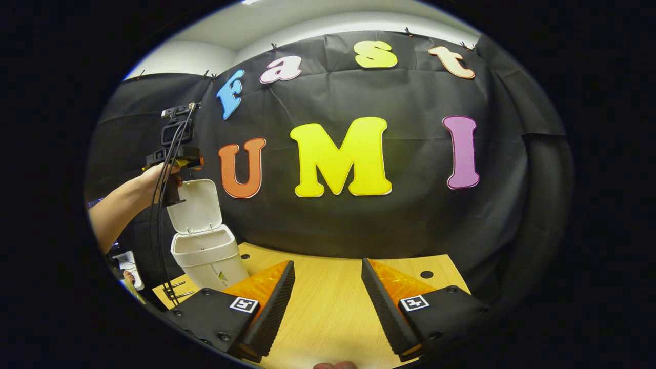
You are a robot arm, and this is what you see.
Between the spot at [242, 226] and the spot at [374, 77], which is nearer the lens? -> the spot at [374, 77]
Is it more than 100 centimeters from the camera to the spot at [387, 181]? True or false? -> false
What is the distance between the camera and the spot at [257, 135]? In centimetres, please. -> 67.2 centimeters
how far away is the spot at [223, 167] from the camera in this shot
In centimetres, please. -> 74.7 centimeters
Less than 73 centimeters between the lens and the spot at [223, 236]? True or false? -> true
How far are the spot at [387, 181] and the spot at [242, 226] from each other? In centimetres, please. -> 74.4 centimeters
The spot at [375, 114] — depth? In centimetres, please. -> 53.2 centimeters
